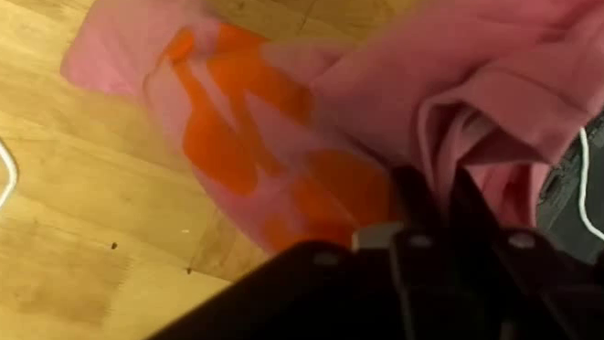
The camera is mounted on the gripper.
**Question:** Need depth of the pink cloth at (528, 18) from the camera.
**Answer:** ~15.3 cm.

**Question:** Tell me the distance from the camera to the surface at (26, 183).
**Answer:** ~50.6 cm.

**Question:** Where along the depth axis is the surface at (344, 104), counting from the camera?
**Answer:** ~16.8 cm.

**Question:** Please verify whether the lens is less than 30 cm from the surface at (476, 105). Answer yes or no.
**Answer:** Yes.

